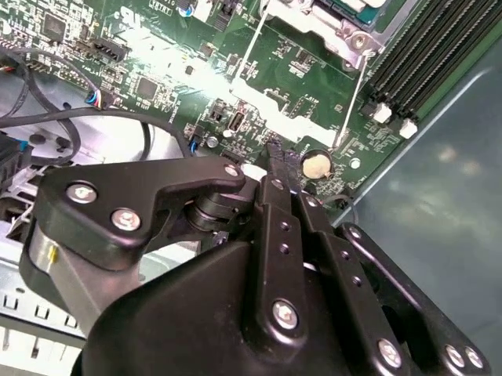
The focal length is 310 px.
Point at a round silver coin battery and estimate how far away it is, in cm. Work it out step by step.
Location: (318, 164)
Endpoints: (314, 149), (318, 179)
Size in pixels = √((318 - 314)² + (179 - 149)²) = 30 px
Physical size ≈ 2.2 cm
Depth = focal length × physical size / size in pixels = 310 × 2.2 / 30 = 22.7 cm
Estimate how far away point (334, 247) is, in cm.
9.5
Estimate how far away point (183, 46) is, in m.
0.180
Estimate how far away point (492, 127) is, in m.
0.154
